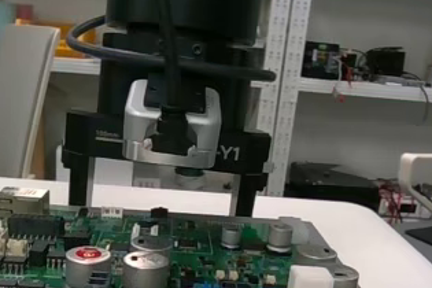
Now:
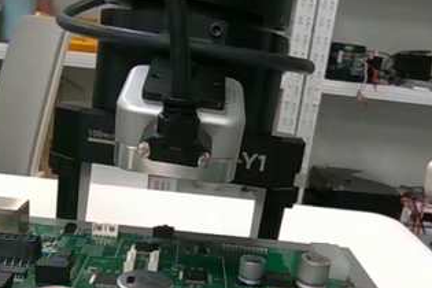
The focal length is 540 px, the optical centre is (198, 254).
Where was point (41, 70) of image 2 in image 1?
[29, 77]
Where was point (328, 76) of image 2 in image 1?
[304, 74]
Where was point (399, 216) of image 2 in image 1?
[377, 207]
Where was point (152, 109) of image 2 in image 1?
[152, 113]
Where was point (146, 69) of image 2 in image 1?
[144, 82]
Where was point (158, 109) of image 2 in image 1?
[157, 113]
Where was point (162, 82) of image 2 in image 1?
[158, 93]
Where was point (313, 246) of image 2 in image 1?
[280, 219]
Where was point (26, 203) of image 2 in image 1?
[47, 193]
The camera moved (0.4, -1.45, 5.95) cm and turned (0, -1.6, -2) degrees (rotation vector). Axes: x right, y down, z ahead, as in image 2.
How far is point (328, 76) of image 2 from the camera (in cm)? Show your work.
Same point in image 1: (304, 74)
Lens distortion: small
With the camera's turn undone = (304, 74) rotated by (0, 1.6, 2) degrees = (326, 77)
Disparity in x = 326 - 328 = -2 px, too small to triangulate
Depth by eye ≈ 240.4 cm
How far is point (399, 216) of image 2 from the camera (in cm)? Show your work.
Same point in image 1: (377, 207)
Lens distortion: small
With the camera's turn undone = (377, 207) rotated by (0, 1.6, 2) degrees = (395, 213)
Disparity in x = 395 - 399 = -4 px, too small to triangulate
Depth by eye ≈ 263.8 cm
